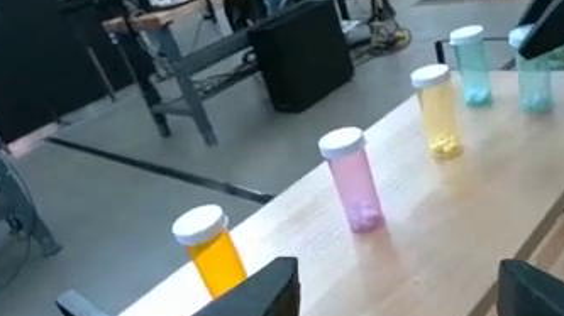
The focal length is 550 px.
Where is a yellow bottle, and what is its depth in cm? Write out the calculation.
Position in the image: (199, 228)
Edges: (193, 260), (229, 238)
Apparent size = √((229 − 193)² + (260 − 238)²) = 42 px
Physical size ≈ 2.1 cm
Distance from the camera = focal length × physical size ÷ apparent size = 550 × 2.1 ÷ 42 = 27.5 cm
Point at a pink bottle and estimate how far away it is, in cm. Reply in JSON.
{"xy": [342, 144], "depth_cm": 31.2}
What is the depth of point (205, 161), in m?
3.263
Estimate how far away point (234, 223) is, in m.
2.485
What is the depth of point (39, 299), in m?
2.388
